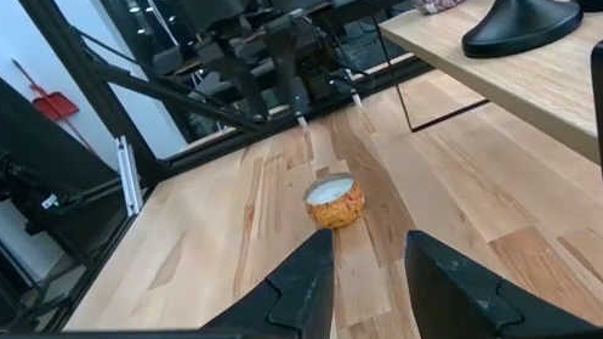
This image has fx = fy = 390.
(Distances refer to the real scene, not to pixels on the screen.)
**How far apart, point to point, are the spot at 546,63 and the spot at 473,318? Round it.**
Around 18 centimeters

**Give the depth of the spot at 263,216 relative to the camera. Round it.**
Around 50 centimeters

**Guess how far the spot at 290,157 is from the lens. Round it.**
Around 63 centimeters

